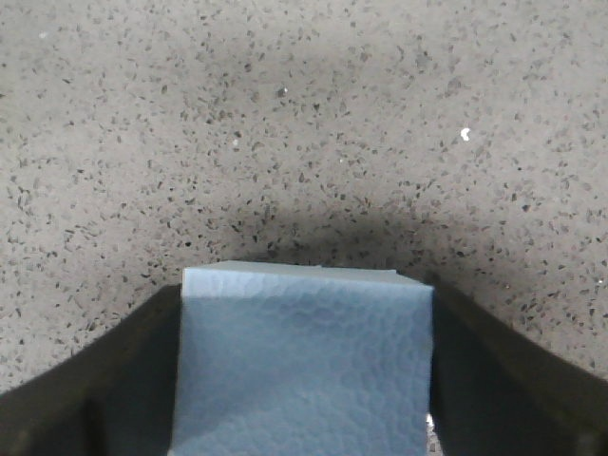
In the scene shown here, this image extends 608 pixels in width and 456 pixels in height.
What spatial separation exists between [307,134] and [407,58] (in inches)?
1.91

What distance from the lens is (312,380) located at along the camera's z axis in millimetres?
106

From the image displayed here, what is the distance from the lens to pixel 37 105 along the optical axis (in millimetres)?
178

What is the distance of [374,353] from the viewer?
0.351 feet

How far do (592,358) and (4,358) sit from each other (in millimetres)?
209

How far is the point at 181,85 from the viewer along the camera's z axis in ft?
0.586

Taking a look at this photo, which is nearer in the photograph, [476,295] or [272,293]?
[272,293]

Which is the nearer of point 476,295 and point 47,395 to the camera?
point 47,395

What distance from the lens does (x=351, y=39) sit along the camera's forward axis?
0.180m

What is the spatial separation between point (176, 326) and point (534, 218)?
13.4 cm

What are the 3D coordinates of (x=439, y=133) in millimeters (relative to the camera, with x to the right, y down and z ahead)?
(51, -28, 176)

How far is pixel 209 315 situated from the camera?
0.355ft

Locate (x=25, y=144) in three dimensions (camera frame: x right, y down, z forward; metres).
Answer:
(-0.105, -0.023, 0.176)

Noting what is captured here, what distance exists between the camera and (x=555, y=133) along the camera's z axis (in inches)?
6.92

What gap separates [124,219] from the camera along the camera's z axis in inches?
6.80

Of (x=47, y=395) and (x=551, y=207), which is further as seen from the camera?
(x=551, y=207)

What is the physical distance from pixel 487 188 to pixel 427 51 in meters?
0.057

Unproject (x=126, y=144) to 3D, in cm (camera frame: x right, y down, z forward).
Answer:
(-6.7, -2.3, 17.6)

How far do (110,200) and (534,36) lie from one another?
172 mm

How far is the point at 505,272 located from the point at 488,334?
0.091 meters

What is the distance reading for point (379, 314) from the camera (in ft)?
0.355

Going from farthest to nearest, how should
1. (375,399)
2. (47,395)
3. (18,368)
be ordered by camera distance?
(18,368) → (375,399) → (47,395)

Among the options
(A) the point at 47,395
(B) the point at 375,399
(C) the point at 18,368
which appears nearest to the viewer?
(A) the point at 47,395
